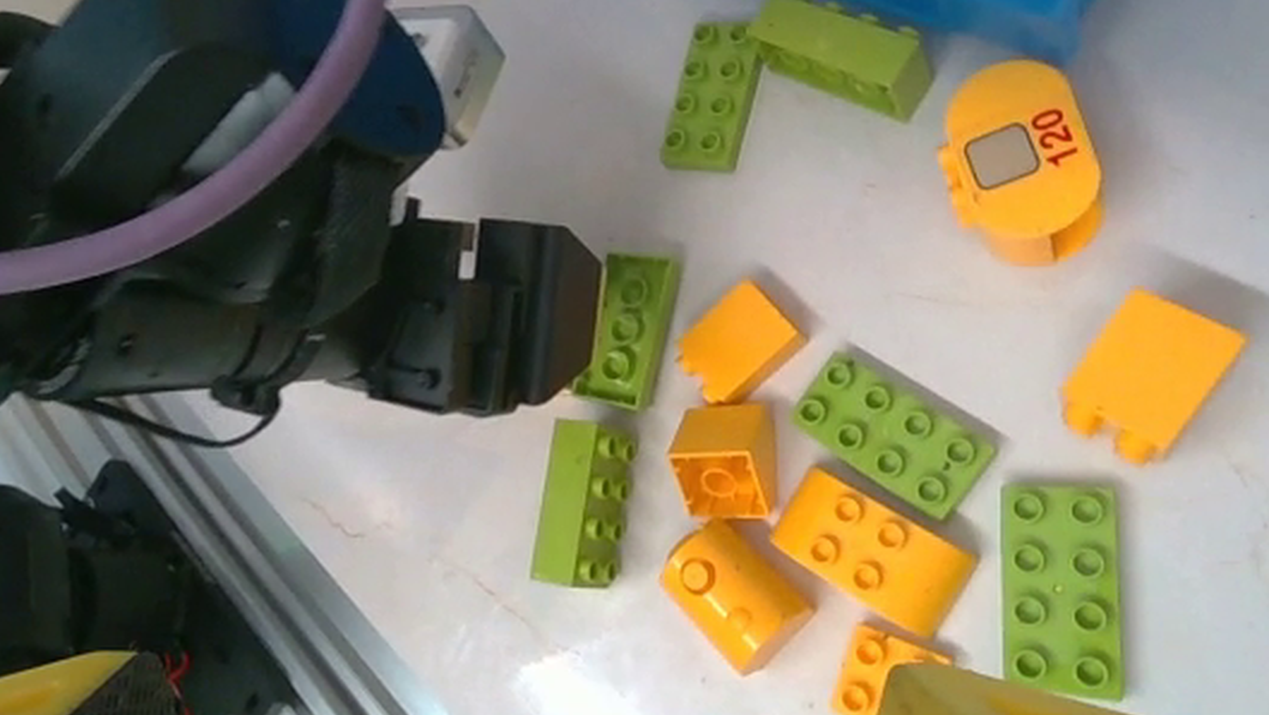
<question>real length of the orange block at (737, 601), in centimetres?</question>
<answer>4.7 centimetres</answer>
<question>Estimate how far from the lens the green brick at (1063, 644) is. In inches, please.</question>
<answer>11.3 inches</answer>
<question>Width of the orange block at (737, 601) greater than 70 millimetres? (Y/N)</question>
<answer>N</answer>
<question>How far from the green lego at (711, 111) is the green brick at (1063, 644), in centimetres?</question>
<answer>23.3 centimetres</answer>
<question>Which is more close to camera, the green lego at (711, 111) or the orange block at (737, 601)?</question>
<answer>The orange block</answer>
